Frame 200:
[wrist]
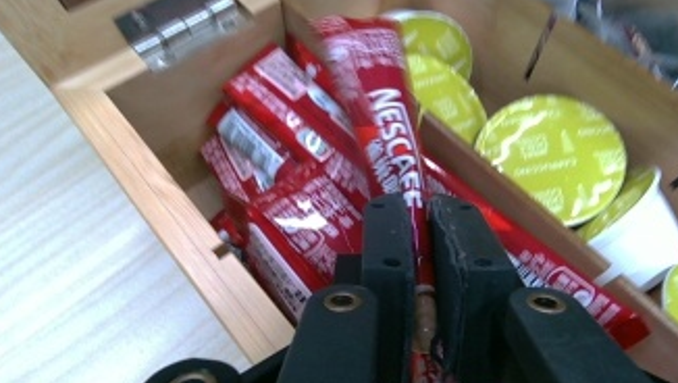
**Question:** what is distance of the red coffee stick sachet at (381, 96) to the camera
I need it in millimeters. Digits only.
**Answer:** 119

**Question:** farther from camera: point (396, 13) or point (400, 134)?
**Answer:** point (396, 13)

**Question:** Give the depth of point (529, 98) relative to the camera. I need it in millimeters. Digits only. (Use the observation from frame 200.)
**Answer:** 172

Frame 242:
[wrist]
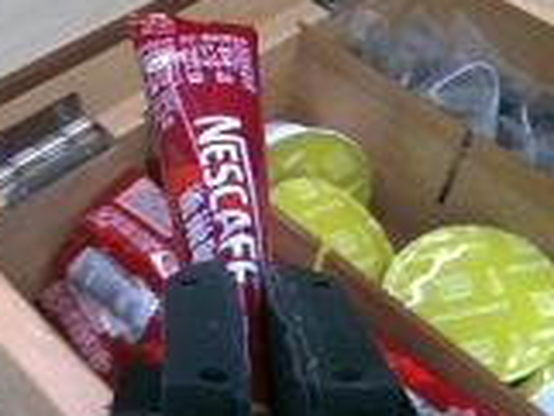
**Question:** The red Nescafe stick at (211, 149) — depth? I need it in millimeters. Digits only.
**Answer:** 126

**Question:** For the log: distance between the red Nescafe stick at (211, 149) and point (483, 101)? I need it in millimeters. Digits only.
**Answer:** 166

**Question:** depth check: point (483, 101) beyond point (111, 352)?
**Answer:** yes

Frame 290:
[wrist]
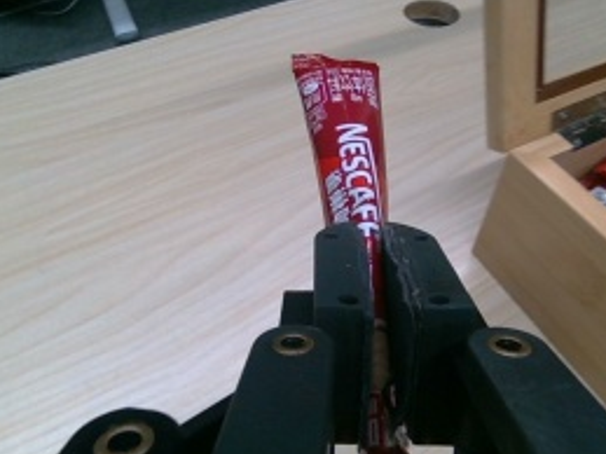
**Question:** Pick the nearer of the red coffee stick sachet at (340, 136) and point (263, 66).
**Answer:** red coffee stick sachet at (340, 136)

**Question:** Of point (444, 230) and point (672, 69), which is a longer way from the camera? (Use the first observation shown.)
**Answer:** point (672, 69)

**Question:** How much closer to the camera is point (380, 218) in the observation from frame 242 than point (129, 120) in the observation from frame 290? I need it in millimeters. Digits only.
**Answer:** 85

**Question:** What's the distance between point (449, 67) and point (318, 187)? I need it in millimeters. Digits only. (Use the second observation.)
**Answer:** 66

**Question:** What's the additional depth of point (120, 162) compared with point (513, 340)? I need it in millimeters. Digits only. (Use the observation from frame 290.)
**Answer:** 263

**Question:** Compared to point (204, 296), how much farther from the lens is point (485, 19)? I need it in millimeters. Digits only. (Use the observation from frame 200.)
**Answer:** 71

